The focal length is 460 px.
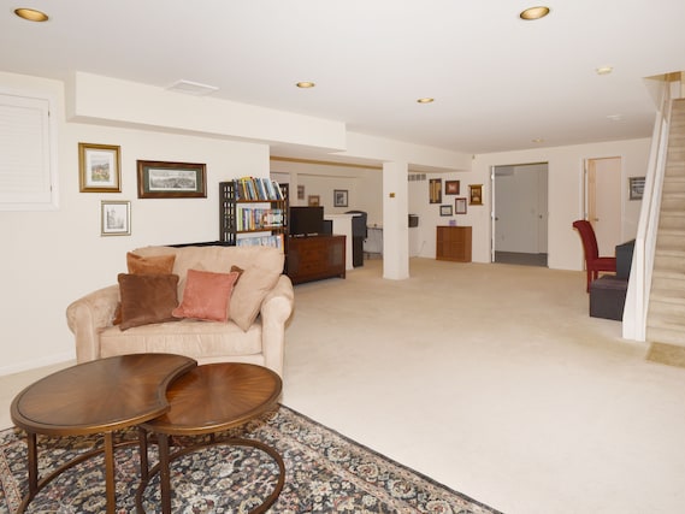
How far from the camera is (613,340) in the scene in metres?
4.34

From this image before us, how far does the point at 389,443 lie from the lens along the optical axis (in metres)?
2.52

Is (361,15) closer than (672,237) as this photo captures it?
Yes

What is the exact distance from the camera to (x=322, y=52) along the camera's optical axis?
3479mm

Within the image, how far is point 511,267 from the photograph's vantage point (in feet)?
30.9

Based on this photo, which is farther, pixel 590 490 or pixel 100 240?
pixel 100 240

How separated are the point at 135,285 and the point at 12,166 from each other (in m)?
1.64

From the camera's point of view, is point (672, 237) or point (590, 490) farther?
point (672, 237)

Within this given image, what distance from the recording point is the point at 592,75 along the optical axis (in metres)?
4.14

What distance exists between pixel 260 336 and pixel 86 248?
2217 mm

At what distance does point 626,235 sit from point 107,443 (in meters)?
9.02

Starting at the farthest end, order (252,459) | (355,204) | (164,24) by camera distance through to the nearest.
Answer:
(355,204) > (164,24) > (252,459)

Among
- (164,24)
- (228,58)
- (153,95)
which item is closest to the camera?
(164,24)

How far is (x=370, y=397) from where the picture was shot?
10.3ft

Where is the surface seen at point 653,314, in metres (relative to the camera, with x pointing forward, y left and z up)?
(4.48, -3.10, -0.58)

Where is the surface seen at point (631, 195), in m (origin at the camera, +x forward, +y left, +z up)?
(8.18, -5.25, 1.11)

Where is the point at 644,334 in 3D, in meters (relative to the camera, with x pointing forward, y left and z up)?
(4.32, -2.90, -0.74)

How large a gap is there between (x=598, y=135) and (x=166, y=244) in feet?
22.9

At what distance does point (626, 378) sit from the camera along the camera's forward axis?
133 inches

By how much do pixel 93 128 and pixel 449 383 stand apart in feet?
12.7

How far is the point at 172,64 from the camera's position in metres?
3.74

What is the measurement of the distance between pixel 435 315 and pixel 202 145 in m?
3.32

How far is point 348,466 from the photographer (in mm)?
2301
